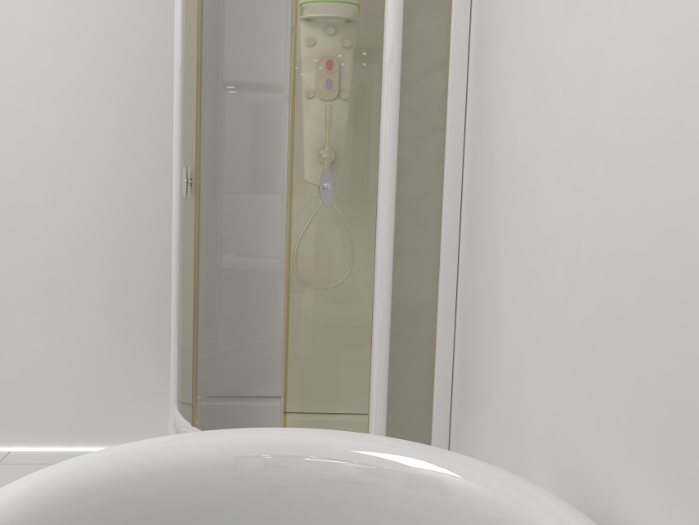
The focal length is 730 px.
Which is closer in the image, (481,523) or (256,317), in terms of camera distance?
(481,523)

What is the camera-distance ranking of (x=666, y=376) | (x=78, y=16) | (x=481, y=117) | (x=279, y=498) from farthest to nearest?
(x=78, y=16), (x=481, y=117), (x=279, y=498), (x=666, y=376)

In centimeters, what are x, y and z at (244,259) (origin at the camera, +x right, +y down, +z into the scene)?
(-43, -1, 295)

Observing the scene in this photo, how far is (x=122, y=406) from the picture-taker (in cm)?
298

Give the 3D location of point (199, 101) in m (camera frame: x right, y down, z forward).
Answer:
(-0.48, -0.51, 2.31)

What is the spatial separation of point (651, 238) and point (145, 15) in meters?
2.34

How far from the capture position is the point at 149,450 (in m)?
1.27

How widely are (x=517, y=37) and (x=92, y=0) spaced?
6.06 feet

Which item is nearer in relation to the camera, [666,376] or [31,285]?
[666,376]

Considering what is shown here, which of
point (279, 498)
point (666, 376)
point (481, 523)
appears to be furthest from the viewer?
point (279, 498)

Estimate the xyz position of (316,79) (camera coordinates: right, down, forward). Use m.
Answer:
(-0.09, -0.52, 2.06)

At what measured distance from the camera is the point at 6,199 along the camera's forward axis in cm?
285

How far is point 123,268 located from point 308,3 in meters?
1.41

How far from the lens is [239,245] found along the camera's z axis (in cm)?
294

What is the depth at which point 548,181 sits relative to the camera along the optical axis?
149 centimetres

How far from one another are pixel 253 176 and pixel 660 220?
2.06 m

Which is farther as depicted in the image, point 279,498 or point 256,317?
point 256,317

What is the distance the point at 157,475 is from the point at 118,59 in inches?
80.6

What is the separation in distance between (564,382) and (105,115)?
85.4 inches

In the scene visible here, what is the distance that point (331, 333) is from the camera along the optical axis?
2.13 metres

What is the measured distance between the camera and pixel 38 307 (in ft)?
9.53

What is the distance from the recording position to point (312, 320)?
6.97ft

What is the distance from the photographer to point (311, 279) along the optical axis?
2114mm
